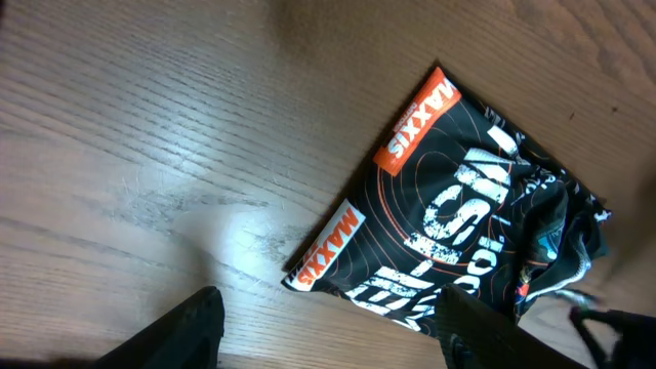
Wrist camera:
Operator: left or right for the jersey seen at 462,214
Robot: Right
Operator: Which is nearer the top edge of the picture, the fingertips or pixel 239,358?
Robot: The fingertips
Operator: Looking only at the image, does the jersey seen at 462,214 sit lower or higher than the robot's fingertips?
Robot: Higher
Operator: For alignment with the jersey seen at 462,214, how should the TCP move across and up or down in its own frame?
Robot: Right: 0.090 m, then down: 0.045 m
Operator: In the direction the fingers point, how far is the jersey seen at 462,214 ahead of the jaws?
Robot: Approximately 0.124 m
